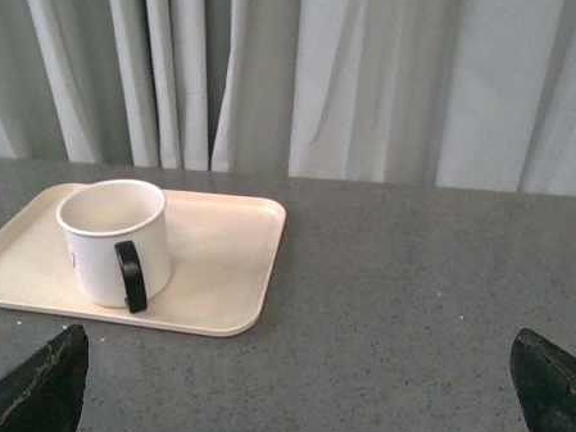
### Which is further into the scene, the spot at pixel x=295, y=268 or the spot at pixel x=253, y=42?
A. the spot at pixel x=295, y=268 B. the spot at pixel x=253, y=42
B

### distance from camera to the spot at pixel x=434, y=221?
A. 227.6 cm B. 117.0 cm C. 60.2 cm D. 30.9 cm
C

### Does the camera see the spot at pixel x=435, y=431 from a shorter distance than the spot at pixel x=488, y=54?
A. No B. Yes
B

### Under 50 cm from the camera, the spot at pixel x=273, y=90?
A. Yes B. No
B

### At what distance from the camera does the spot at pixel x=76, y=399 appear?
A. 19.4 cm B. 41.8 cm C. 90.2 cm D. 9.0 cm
D

